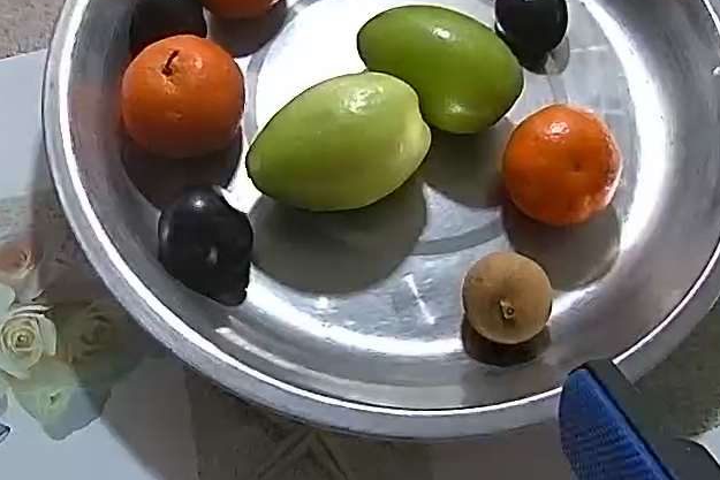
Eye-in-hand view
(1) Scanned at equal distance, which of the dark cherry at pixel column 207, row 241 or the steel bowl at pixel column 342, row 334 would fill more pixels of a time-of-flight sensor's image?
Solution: the steel bowl
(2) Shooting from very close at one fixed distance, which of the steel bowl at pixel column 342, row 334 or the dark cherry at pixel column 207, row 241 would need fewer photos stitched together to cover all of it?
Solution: the dark cherry
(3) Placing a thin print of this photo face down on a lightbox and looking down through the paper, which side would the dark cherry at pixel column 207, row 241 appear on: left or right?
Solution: right
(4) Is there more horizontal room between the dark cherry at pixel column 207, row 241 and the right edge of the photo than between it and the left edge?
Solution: yes
